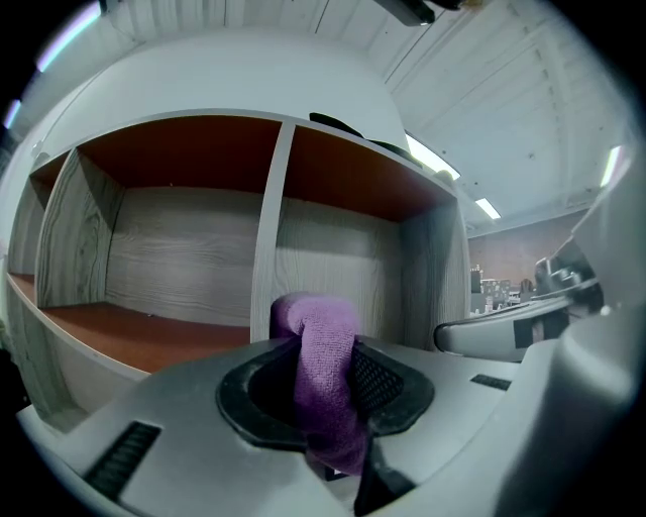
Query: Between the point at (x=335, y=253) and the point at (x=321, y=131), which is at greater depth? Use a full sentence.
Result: Ranking the point at (x=335, y=253) and the point at (x=321, y=131) by depth, the farther comes out as the point at (x=335, y=253).
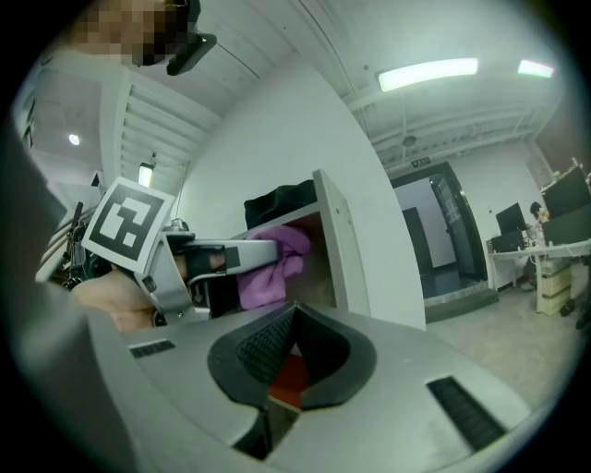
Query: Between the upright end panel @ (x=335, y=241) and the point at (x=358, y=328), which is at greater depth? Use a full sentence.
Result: Ranking the upright end panel @ (x=335, y=241) and the point at (x=358, y=328) by depth, the farther comes out as the upright end panel @ (x=335, y=241).
